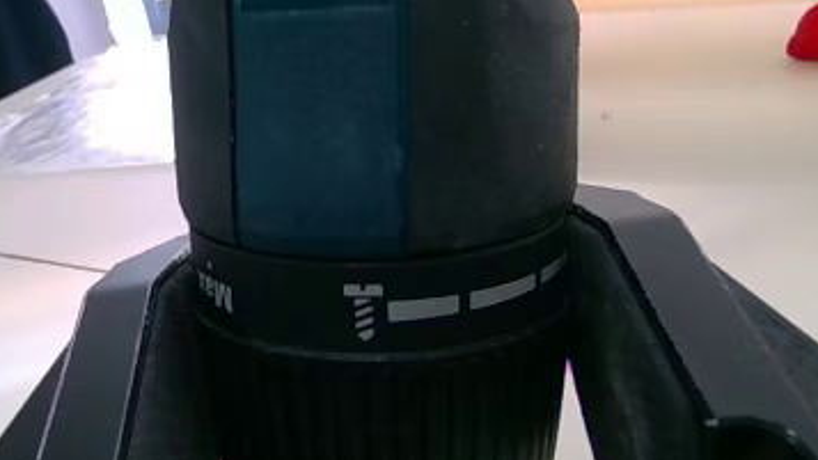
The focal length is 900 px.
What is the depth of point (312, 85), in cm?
7.1
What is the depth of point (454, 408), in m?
0.078
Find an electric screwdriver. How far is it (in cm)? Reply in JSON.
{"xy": [376, 21], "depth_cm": 6.9}
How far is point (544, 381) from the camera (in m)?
0.083
